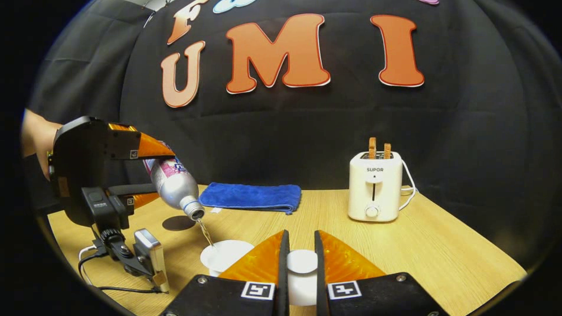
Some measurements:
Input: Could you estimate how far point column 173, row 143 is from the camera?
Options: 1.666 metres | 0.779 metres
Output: 0.779 metres
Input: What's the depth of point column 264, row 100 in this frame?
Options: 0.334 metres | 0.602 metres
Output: 0.602 metres
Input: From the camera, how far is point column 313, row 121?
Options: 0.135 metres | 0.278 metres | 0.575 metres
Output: 0.575 metres
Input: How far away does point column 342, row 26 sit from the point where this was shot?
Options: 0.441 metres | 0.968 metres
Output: 0.441 metres
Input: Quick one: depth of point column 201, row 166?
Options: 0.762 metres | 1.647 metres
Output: 0.762 metres
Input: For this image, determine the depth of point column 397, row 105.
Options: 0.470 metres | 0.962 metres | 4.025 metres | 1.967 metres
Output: 0.470 metres
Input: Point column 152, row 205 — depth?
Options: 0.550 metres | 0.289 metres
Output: 0.550 metres
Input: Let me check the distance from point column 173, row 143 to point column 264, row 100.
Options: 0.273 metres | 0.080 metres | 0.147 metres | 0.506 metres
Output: 0.506 metres
